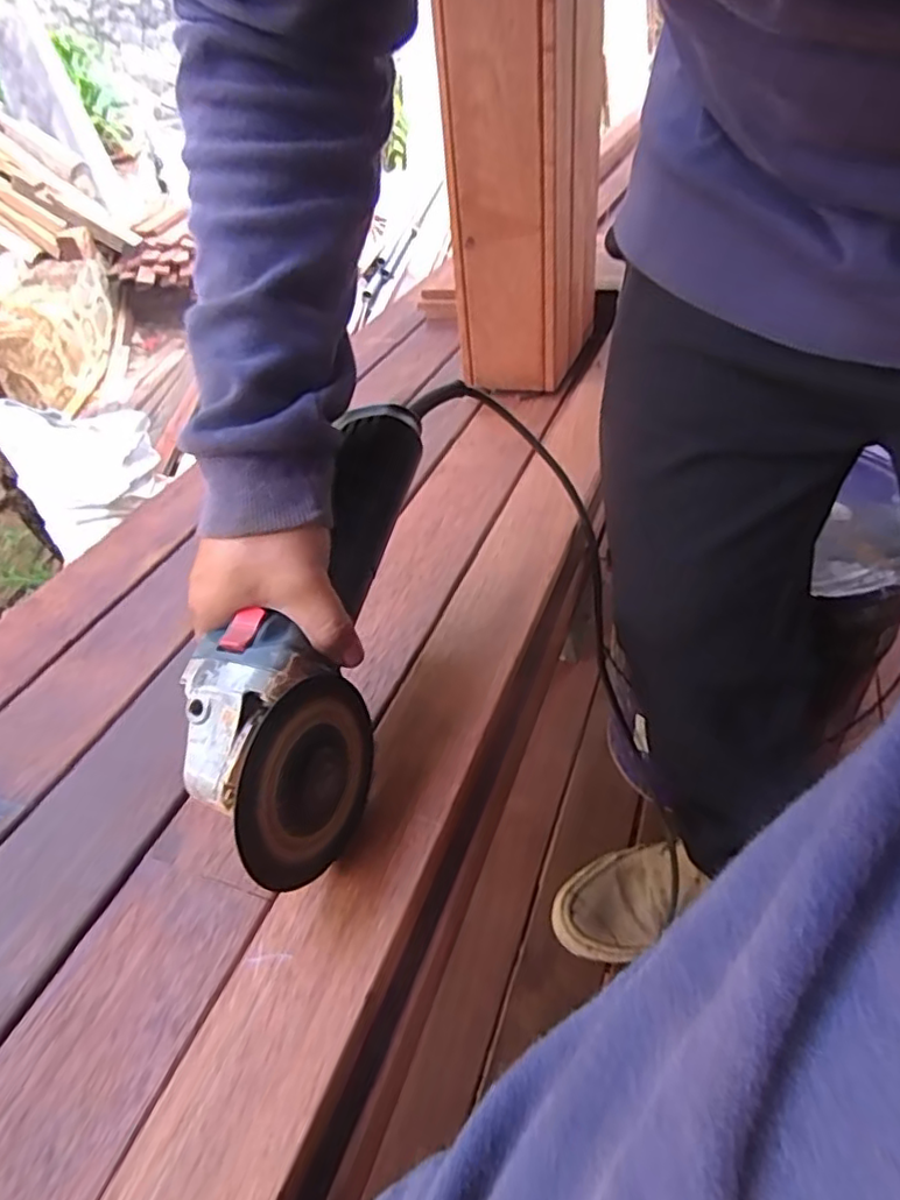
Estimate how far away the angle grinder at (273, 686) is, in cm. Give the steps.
Opposite edges: (357, 409), (282, 894)
True size ≈ 27.8 cm
Apparent size = √((357 − 282)² + (894 − 409)²) = 491 px
Focal length ≈ 680 px
Depth = focal length × true size ÷ apparent size = 680 × 27.8 ÷ 491 = 38.5 cm
